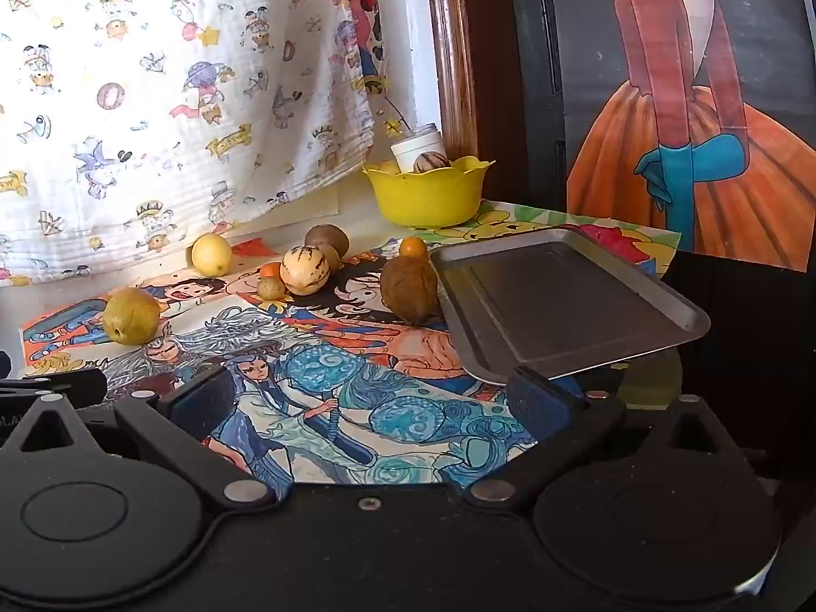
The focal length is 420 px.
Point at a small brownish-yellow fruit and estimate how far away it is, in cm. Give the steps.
Position in the image: (408, 277)
Opposite edges: (408, 256), (408, 324)
Apparent size = 324 - 256 = 68 px
Real size: about 6.2 cm
Depth = focal length * real size / apparent size = 420 * 6.2 / 68 = 38.3 cm
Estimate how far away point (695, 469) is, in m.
0.049
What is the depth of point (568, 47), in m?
0.746
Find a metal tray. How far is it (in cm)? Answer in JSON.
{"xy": [548, 300], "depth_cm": 36.6}
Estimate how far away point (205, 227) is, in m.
0.536
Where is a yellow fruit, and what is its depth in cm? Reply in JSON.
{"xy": [132, 311], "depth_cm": 33.3}
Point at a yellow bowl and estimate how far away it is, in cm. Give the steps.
Position in the image: (438, 199)
Opposite edges: (376, 199), (481, 189)
Apparent size = sqrt((481 - 376)^2 + (199 - 189)^2) = 105 px
Real size: about 16.7 cm
Depth = focal length * real size / apparent size = 420 * 16.7 / 105 = 66.8 cm
